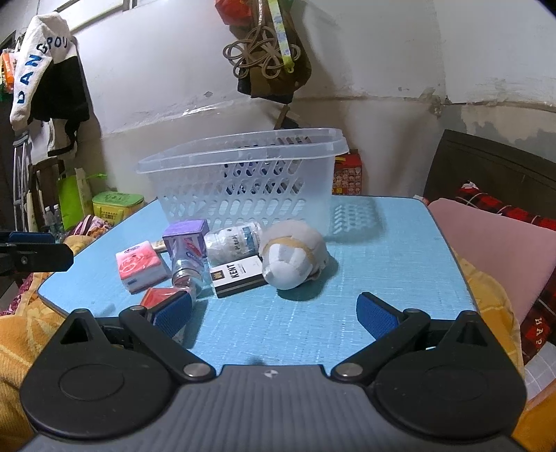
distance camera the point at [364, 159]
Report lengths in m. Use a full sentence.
Along the camera's viewing axis, the point at [364, 159] is 1.165 meters out.
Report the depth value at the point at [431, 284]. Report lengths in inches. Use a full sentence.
The point at [431, 284] is at a depth of 9.0 inches.
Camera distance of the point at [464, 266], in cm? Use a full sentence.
In camera coordinates, the point at [464, 266] has a depth of 56.2 centimeters.
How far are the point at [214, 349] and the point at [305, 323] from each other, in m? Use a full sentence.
Going straight from the point at [214, 349] to the point at [305, 323] covers 0.080 meters.
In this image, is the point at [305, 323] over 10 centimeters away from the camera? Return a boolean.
True
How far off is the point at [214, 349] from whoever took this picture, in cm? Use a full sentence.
The distance from the camera to the point at [214, 349] is 19.3 centimeters.
